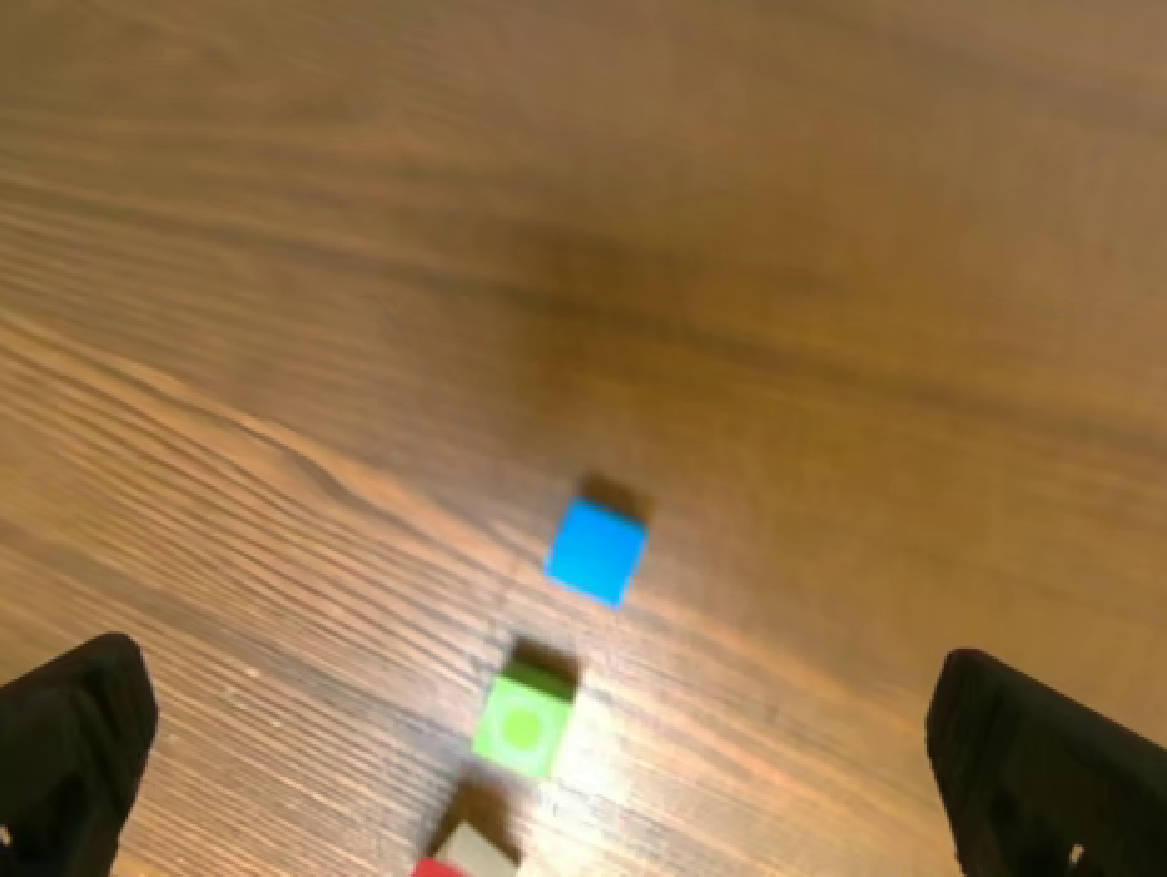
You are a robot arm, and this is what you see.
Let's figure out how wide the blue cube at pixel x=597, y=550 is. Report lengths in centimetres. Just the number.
2.6
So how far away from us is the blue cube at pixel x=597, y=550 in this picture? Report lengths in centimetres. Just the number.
26.2
